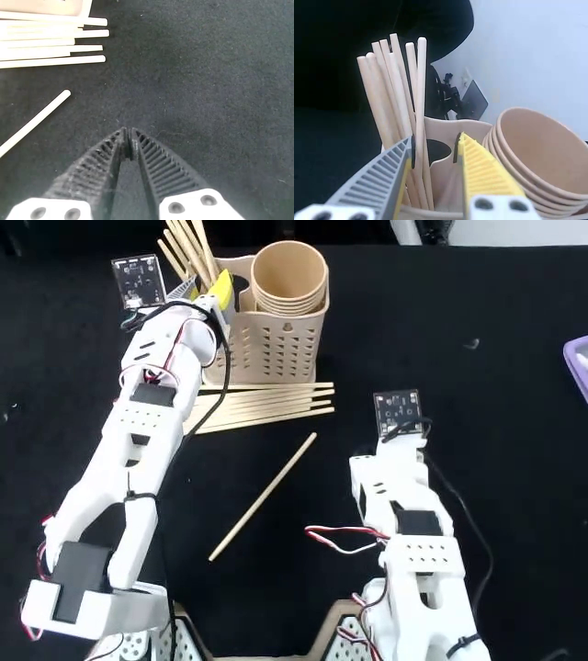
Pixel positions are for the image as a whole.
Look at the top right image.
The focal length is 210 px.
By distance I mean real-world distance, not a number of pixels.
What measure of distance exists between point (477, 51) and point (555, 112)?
1.790 feet

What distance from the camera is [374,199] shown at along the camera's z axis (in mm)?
79

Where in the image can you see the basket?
(443, 184)

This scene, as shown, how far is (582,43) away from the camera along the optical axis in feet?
1.847

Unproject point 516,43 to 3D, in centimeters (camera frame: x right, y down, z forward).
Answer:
(30.9, -24.3, 80.2)

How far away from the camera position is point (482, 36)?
1.024 metres

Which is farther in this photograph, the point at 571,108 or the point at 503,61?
the point at 503,61

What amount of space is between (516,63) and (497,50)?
0.475 feet

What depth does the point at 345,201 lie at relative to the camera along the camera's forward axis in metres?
0.076

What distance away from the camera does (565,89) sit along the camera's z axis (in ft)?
1.947

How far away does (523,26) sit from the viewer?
78.1 centimetres

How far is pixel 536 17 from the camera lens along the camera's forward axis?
727 mm

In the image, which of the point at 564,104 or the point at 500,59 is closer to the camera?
the point at 564,104

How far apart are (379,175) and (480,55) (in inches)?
39.28

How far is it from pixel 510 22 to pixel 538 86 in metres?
0.325

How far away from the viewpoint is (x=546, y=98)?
645 mm

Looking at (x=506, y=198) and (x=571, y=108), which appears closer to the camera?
(x=506, y=198)

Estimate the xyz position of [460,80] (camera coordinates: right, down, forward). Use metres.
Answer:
(0.139, -0.148, 1.170)

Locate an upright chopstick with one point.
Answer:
(420,91)
